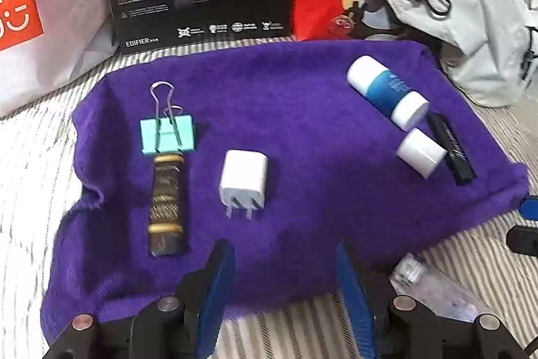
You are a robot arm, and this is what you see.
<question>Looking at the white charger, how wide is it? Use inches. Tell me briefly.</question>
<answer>In reality, the white charger is 1.1 inches wide.</answer>
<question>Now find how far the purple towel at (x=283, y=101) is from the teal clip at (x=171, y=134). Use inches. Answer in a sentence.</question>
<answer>The vector from the teal clip at (x=171, y=134) to the purple towel at (x=283, y=101) has a length of 4.1 inches.</answer>
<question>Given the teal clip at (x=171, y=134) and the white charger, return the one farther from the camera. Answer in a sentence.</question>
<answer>Of the teal clip at (x=171, y=134) and the white charger, the camera is farther from the teal clip.</answer>
